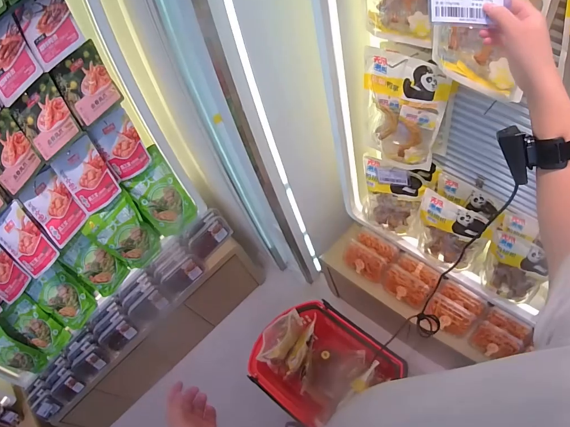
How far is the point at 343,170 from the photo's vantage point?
1.111 meters

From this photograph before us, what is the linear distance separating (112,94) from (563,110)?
1.164 meters

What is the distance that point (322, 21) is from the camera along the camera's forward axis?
26.91 inches

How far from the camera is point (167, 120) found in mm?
1325

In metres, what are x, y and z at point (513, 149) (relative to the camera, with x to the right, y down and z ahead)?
(0.261, -0.069, 0.329)

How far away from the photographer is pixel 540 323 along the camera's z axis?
262mm

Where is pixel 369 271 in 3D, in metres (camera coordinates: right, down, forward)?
(0.289, 0.205, 1.171)

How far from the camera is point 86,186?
107.1cm

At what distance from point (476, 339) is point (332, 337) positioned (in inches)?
25.64

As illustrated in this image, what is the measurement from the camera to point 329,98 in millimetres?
878

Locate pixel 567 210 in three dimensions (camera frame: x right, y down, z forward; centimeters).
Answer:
(31.0, 0.7, 29.0)

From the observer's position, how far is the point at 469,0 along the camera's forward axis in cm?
29.2

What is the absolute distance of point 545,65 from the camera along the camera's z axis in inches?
10.19

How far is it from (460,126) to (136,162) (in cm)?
107.9

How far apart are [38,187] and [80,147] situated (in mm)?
222

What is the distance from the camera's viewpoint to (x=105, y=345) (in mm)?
1288
